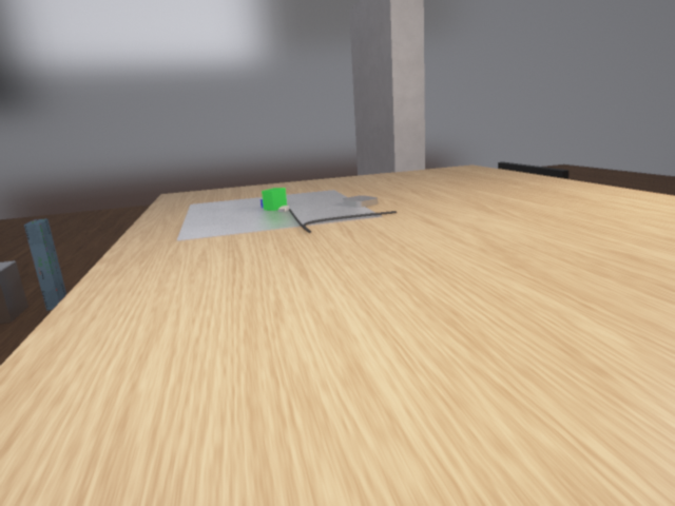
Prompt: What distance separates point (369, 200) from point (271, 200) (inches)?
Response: 9

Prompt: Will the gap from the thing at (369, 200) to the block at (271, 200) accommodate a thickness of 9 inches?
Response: no

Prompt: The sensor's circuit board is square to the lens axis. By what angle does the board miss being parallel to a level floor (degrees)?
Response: 74

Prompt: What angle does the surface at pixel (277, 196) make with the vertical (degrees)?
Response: 1

